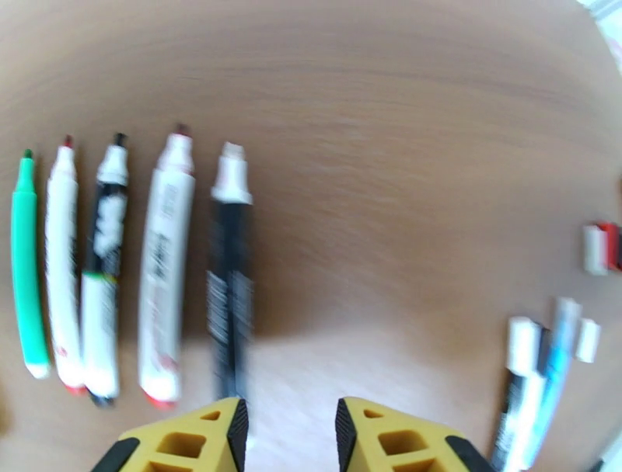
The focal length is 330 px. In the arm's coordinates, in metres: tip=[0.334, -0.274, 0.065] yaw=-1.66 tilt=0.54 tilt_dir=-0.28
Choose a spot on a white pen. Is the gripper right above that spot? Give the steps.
White pen: at (61, 275)
Where the gripper would land: (285, 355)
Offset right in the picture ~ -0.108 m
Offset up in the picture ~ 0.036 m
Picture right, in the arm's axes = (cos(yaw), sin(yaw)) = (cos(-1.66), sin(-1.66)) = (-0.089, -0.996)
Picture up, in the arm's axes = (-sin(yaw), cos(yaw)) = (0.996, -0.089)
Move = offset right * picture right + offset up * picture up = -0.108 * (-0.089, -0.996) + 0.036 * (0.996, -0.089) = (0.045, 0.104) m
New position = tip + move = (0.334, -0.274) + (0.045, 0.104) = (0.379, -0.170) m
Length of the move = sqrt(0.045**2 + 0.104**2) = 0.113 m
Lined up (within 0.02 m)? 0.113 >= 0.02, so no
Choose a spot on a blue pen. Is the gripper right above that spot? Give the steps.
Blue pen: at (564, 321)
Where the gripper would land: (285, 355)
Offset right in the picture ~ 0.196 m
Offset up in the picture ~ -0.001 m
Picture right, in the arm's axes = (cos(yaw), sin(yaw)) = (cos(-1.66), sin(-1.66)) = (-0.089, -0.996)
Picture up, in the arm's axes = (-sin(yaw), cos(yaw)) = (0.996, -0.089)
Move = offset right * picture right + offset up * picture up = 0.196 * (-0.089, -0.996) + (-0.001) * (0.996, -0.089) = (-0.018, -0.195) m
New position = tip + move = (0.334, -0.274) + (-0.018, -0.195) = (0.316, -0.469) m
Length of the move = sqrt((-0.018)**2 + (-0.195)**2) = 0.196 m
Lined up (within 0.02 m)? 0.196 >= 0.02, so no
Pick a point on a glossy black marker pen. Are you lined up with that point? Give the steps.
Glossy black marker pen: at (229, 286)
Where the gripper would land: (285, 355)
Offset right in the picture ~ -0.025 m
Offset up in the picture ~ 0.034 m
Picture right, in the arm's axes = (cos(yaw), sin(yaw)) = (cos(-1.66), sin(-1.66)) = (-0.089, -0.996)
Picture up, in the arm's axes = (-sin(yaw), cos(yaw)) = (0.996, -0.089)
Move = offset right * picture right + offset up * picture up = -0.025 * (-0.089, -0.996) + 0.034 * (0.996, -0.089) = (0.036, 0.022) m
New position = tip + move = (0.334, -0.274) + (0.036, 0.022) = (0.370, -0.252) m
Length of the move = sqrt(0.036**2 + 0.022**2) = 0.042 m
Lined up (within 0.02 m)? 0.042 >= 0.02, so no
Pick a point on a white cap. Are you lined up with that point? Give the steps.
White cap: at (523, 346)
Where the gripper would land: (285, 355)
Offset right in the picture ~ 0.142 m
Offset up in the picture ~ -0.008 m, ignoring height (the point only appears above the landing spot because of the viewpoint)
Picture right, in the arm's axes = (cos(yaw), sin(yaw)) = (cos(-1.66), sin(-1.66)) = (-0.089, -0.996)
Picture up, in the arm's axes = (-sin(yaw), cos(yaw)) = (0.996, -0.089)
Move = offset right * picture right + offset up * picture up = 0.142 * (-0.089, -0.996) + (-0.008) * (0.996, -0.089) = (-0.021, -0.141) m
New position = tip + move = (0.334, -0.274) + (-0.021, -0.141) = (0.313, -0.415) m
Length of the move = sqrt((-0.021)**2 + (-0.141)**2) = 0.143 m
Lined up (within 0.02 m)? 0.143 >= 0.02, so no
